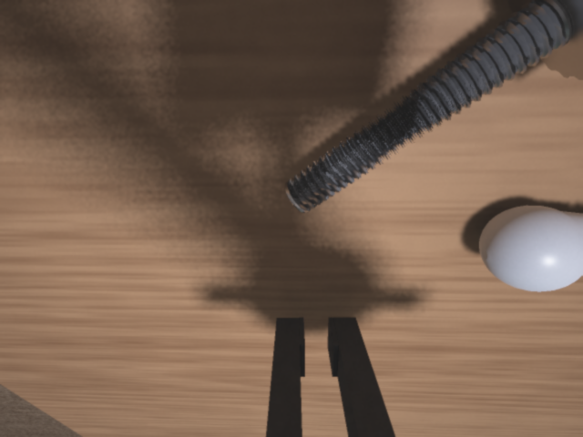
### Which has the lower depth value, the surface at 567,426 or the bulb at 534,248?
Going with the bulb at 534,248.

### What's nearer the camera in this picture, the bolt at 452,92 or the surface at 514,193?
Closer: the bolt at 452,92

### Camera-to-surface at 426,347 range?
166mm.

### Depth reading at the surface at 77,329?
I'd estimate 169mm.

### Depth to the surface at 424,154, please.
Its depth is about 92mm.

